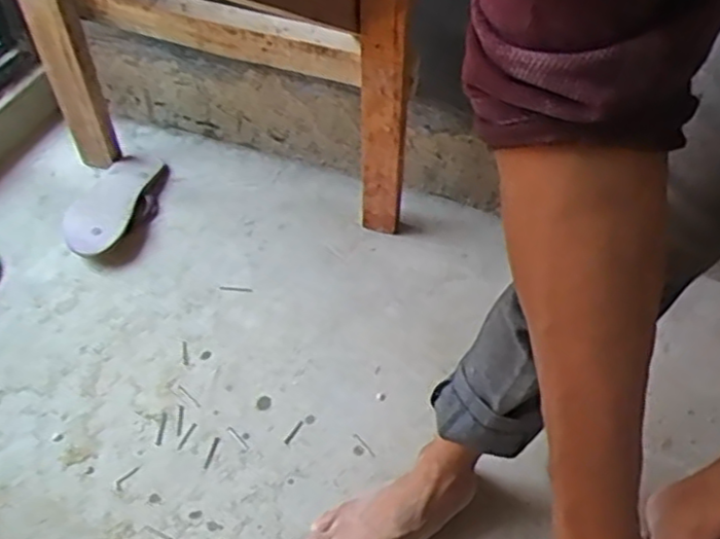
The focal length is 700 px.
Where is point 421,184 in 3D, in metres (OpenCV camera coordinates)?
(0.098, -0.136, 1.132)

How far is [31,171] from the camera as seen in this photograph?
1.029m

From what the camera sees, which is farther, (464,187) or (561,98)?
(464,187)

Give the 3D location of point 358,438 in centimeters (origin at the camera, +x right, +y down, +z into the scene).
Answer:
(-0.2, 20.6, 85.9)

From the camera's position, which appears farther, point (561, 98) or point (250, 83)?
point (250, 83)

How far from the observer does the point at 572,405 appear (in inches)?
13.62

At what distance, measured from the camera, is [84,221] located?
94.5 centimetres

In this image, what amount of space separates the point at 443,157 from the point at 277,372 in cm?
43.0

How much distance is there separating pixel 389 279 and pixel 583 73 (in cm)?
75.1

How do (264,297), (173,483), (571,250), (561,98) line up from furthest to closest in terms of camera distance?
(264,297)
(173,483)
(571,250)
(561,98)

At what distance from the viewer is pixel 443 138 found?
1.065m

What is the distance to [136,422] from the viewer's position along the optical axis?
846mm

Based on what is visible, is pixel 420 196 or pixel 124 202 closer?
pixel 124 202

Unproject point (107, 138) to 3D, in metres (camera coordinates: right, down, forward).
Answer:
(-0.382, -0.198, 1.066)

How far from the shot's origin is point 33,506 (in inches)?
30.17

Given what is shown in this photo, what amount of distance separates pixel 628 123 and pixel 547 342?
0.111m

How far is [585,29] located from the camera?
0.877 feet

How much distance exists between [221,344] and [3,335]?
0.267 meters

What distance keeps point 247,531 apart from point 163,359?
0.249 meters

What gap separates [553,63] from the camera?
28.2cm

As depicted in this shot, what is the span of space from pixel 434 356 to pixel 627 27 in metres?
0.704

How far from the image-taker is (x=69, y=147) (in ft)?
3.463

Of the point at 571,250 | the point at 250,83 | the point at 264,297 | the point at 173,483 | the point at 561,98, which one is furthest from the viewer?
the point at 250,83
